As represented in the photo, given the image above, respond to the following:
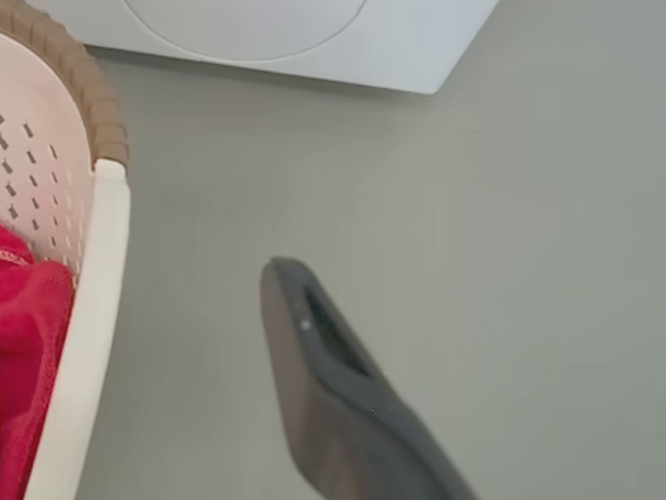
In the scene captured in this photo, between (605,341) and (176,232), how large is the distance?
0.161m

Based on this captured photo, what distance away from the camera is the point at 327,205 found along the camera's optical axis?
0.299 meters

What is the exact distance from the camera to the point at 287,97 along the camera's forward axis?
31.8 cm

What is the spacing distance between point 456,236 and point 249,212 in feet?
0.265

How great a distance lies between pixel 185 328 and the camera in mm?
268

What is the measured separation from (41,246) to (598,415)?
0.203 m

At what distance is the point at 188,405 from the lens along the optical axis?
10.11 inches

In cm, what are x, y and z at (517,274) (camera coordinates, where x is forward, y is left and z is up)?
(30.0, -6.6, -0.9)

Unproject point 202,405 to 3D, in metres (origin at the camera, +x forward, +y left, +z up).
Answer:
(0.258, 0.047, -0.057)

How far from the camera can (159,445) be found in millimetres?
249

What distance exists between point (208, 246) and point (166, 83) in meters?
0.084

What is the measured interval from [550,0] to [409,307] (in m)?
0.174

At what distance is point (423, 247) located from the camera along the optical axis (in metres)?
0.298

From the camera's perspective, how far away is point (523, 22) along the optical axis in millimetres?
357

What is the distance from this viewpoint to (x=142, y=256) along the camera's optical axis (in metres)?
0.277

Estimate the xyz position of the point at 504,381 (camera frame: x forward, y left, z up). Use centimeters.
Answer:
(28.1, -5.8, -4.6)

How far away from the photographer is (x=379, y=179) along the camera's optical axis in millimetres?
308

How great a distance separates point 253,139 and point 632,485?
0.597 ft
